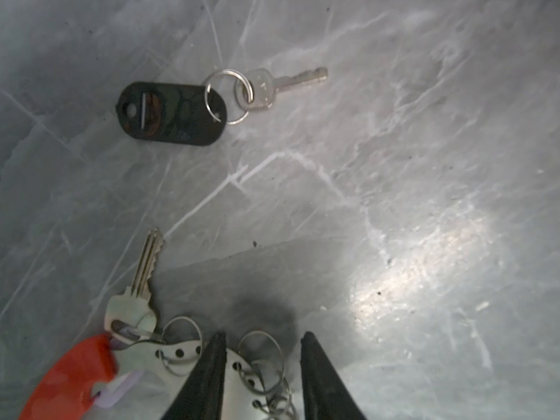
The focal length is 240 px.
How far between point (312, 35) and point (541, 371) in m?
0.152

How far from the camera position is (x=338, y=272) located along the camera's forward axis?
3.94 inches

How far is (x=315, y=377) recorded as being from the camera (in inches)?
2.78

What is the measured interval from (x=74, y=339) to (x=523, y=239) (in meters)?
0.203

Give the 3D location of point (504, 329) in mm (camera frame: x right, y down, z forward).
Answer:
(88, 44, 99)

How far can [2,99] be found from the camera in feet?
0.329

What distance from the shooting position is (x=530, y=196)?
0.306 feet

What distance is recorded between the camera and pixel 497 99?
90mm

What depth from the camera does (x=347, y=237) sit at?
0.323ft

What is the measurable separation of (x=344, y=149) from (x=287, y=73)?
1.42 inches

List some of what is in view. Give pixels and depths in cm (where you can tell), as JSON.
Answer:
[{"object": "black tag", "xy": [171, 113], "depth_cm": 9.4}, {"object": "keyring", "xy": [175, 354]}, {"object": "lilac tag", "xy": [119, 390], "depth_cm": 11.2}, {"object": "small silver key", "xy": [264, 89], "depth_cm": 9.1}, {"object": "grey table", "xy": [451, 182], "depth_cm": 9.4}]

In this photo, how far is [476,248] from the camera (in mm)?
96

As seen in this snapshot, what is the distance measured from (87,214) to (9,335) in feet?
0.266

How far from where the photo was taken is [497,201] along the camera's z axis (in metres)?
0.094

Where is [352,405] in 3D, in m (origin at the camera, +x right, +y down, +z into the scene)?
(0.019, 0.048, 0.062)
